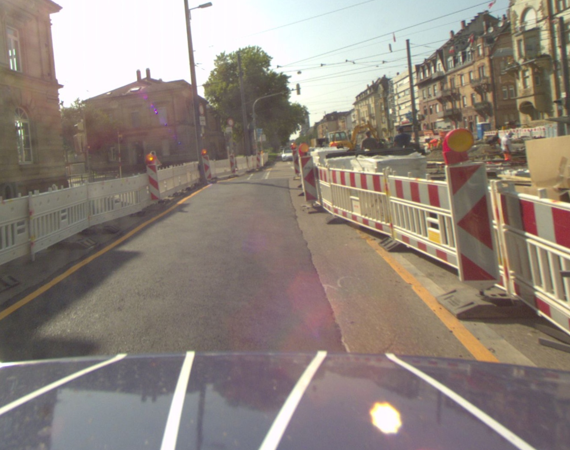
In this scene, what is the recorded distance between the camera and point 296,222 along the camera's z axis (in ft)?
27.2

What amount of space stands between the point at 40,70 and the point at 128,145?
29475mm

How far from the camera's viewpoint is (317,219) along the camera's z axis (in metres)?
8.93

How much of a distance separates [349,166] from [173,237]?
373 centimetres

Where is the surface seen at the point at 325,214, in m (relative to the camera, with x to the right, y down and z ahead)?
(0.75, -0.25, 8.86)

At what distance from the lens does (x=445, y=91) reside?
74397mm

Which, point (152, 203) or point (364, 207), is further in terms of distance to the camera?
point (152, 203)

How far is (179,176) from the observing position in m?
14.6

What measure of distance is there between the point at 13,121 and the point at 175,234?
41.6 feet

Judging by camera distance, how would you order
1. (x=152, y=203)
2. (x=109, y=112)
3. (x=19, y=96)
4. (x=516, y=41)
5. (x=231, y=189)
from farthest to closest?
(x=516, y=41) > (x=109, y=112) > (x=19, y=96) > (x=231, y=189) > (x=152, y=203)

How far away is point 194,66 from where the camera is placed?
56.2ft

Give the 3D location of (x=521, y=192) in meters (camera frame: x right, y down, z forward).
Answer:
(1.99, -0.33, 4.02)

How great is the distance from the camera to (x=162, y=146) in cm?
4525

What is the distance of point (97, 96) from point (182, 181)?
38539 mm

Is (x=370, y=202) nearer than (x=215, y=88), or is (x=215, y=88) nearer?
(x=370, y=202)

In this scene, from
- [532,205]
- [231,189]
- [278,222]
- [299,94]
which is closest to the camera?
[532,205]

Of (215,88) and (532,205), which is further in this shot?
(215,88)

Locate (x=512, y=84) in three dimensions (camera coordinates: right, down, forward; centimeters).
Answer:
(2979, -1958, 5938)

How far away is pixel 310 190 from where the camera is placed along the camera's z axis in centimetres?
938

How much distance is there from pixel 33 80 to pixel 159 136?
97.6 ft

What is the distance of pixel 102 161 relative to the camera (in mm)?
45392

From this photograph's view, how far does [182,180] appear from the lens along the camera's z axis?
14888 millimetres

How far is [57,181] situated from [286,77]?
4418 centimetres
